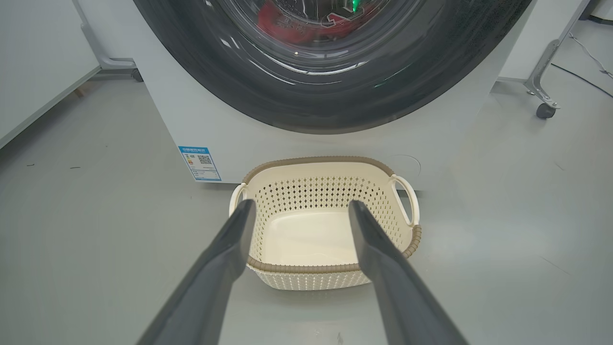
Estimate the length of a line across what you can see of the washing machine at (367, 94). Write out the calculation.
Physical span: about 58.7 cm
Edge pixels: (151, 94), (487, 94)
Span in pixels = 487 - 151 = 336 px
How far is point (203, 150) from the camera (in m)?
0.510
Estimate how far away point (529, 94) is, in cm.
98.7
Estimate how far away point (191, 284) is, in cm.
6.4
